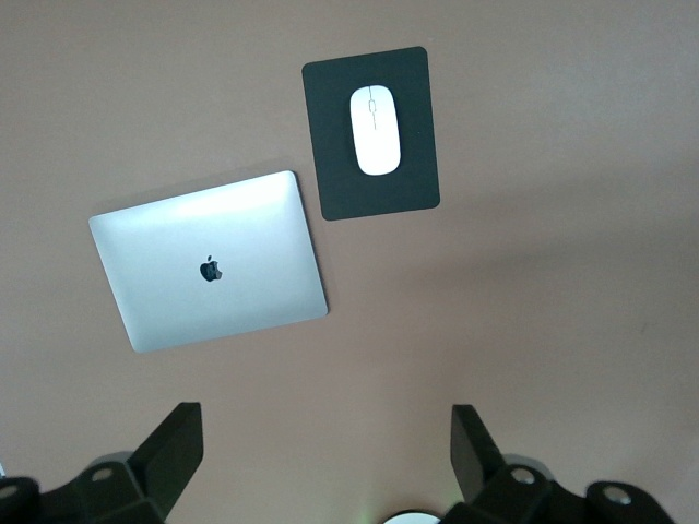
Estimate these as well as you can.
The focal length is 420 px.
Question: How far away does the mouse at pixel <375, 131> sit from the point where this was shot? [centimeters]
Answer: Estimated at 54.6 centimeters.

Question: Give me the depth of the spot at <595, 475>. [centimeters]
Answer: 66.9 centimeters, roughly.

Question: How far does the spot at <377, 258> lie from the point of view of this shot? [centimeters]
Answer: 60.4 centimeters, roughly.

